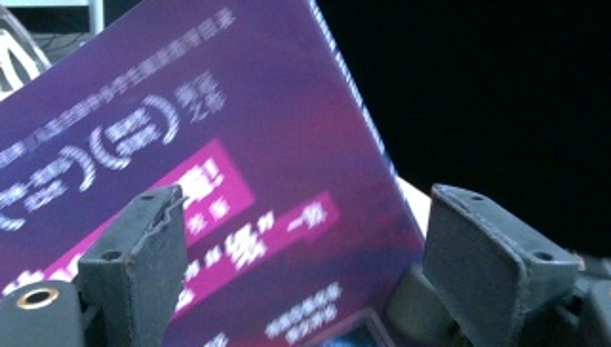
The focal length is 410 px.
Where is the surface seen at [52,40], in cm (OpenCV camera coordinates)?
(-119.6, -62.7, 185.7)

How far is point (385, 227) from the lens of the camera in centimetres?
14.0

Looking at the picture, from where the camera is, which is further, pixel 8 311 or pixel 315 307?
pixel 315 307

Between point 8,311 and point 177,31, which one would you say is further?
point 177,31

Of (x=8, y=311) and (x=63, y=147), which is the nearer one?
(x=8, y=311)

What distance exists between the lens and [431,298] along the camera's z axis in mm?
127

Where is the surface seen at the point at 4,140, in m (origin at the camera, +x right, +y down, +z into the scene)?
(-0.109, -0.012, 0.139)

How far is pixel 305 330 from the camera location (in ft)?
0.468

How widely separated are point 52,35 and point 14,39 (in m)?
2.001

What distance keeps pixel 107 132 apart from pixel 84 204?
0.094 ft

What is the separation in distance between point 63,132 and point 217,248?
0.223 feet

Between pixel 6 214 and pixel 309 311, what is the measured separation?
117mm

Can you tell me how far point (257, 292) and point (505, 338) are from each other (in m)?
0.089

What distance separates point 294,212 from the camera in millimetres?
138

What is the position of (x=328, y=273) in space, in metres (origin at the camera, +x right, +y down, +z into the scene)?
(0.007, 0.034, 0.139)

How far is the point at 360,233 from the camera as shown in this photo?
13.9cm

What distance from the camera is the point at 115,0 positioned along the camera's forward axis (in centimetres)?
201.6

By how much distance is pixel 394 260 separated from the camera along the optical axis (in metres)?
0.139

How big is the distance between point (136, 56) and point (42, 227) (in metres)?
0.073

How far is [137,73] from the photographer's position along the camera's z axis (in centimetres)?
13.4

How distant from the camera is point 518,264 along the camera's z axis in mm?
66
